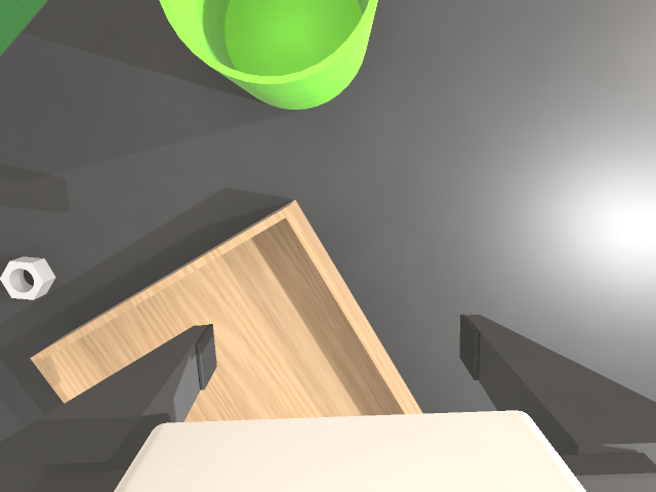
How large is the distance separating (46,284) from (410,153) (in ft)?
0.85

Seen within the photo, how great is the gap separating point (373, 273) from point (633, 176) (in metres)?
0.18

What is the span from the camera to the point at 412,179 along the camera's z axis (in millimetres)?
294

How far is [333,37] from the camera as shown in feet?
0.90

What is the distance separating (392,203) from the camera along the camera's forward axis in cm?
29.7

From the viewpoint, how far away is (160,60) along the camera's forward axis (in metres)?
0.28

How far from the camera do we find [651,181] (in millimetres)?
290

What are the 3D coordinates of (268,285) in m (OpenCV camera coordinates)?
(-0.041, 0.027, 0.308)

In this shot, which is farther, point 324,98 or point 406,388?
point 406,388

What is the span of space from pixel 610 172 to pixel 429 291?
13.7 cm

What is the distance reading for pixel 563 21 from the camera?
0.27m

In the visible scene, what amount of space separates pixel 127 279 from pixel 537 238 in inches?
11.01

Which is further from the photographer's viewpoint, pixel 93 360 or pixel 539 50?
pixel 93 360

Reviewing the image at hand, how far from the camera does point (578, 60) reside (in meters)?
0.28

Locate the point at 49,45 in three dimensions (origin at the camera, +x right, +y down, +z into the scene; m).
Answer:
(-0.175, -0.126, 0.284)

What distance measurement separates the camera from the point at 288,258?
0.30 m

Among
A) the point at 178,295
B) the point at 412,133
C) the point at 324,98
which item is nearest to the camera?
the point at 324,98
